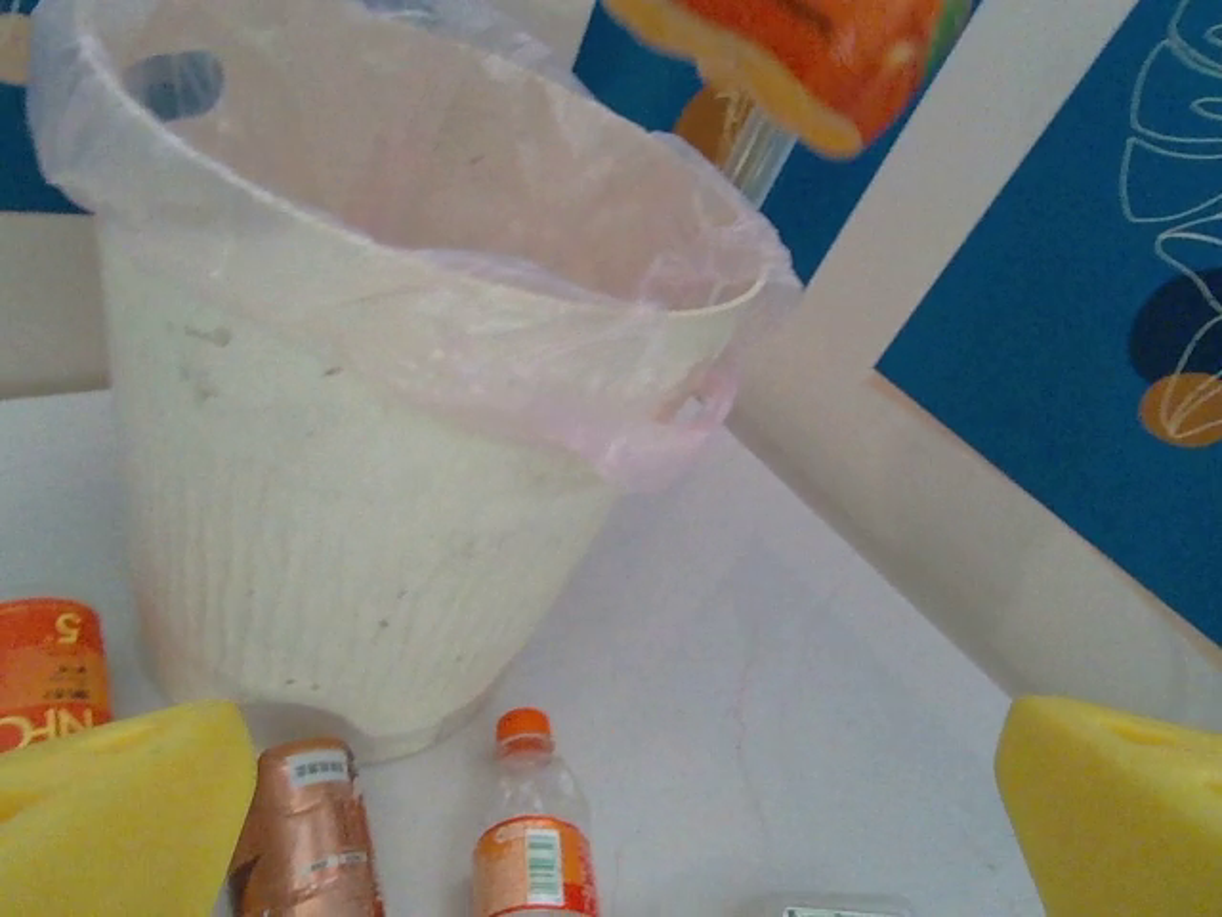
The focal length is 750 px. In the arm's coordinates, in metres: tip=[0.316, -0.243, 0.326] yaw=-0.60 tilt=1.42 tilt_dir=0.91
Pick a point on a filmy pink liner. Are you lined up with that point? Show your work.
Filmy pink liner: pixel (631, 409)
Going straight down, the gripper lands: below the image
Offset right in the image ≈ 0.019 m
Offset up in the image ≈ 0.151 m
Image right, in the arm's axes = (cos(yaw), sin(yaw)) = (cos(-0.60), sin(-0.60)) = (0.825, -0.565)
Image up, in the arm's axes = (-sin(yaw), cos(yaw)) = (0.565, 0.825)
Move = offset right * image right + offset up * image up = 0.019 * (0.825, -0.565) + 0.151 * (0.565, 0.825) = (0.101, 0.114) m
Target = tip + move = (0.316, -0.243) + (0.101, 0.114) = (0.417, -0.129) m
Length of the move = sqrt(0.101^2 + 0.114^2) = 0.152 m
Lined up (within 0.02 m)? 0.152 >= 0.02, so no
